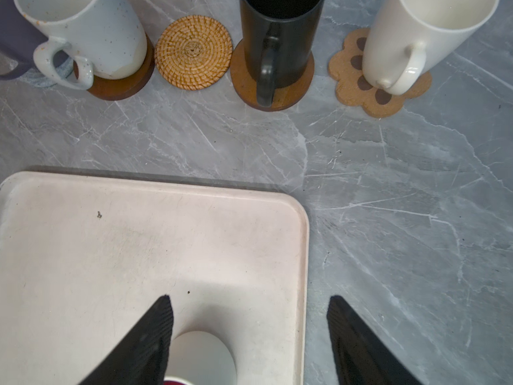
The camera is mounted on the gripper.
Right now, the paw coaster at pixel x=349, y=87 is 28 cm from the gripper tips.
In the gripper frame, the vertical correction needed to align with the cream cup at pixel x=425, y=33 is 11 cm up.
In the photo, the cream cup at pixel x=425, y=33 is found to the right of the gripper.
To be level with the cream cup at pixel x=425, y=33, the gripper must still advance 16 cm.
